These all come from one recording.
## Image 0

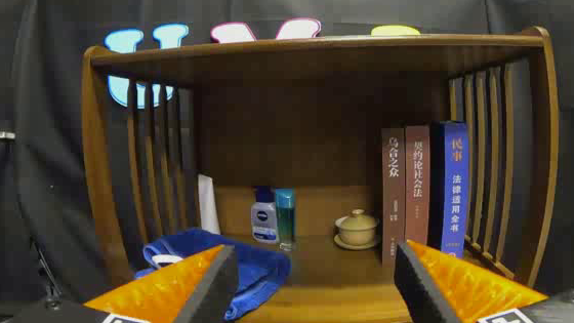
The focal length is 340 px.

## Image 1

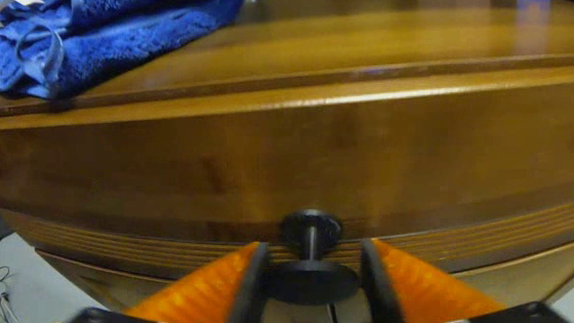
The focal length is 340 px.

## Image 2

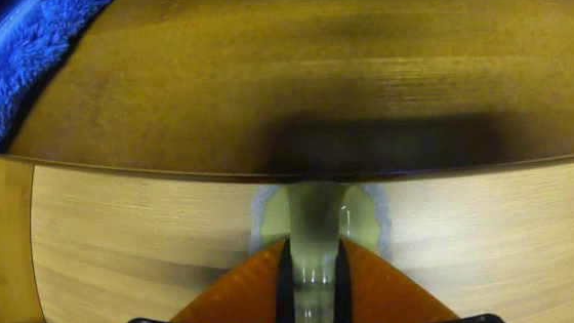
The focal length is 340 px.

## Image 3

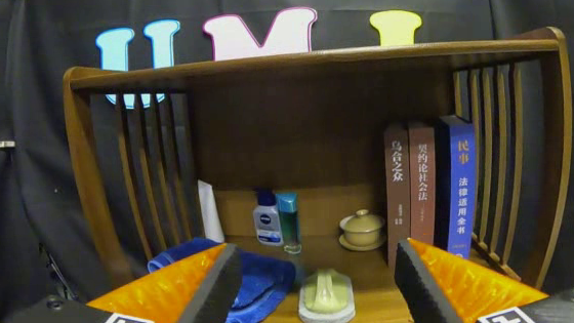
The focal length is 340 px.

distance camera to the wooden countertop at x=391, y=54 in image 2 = 3.0 inches
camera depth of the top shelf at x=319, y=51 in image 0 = 12.8 inches
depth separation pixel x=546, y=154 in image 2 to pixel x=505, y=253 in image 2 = 3.7 inches
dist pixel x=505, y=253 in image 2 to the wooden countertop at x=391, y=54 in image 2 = 6.3 inches
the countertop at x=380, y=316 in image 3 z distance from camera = 15.6 inches
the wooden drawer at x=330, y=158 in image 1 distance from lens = 4.5 inches
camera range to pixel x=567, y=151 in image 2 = 2.5 inches
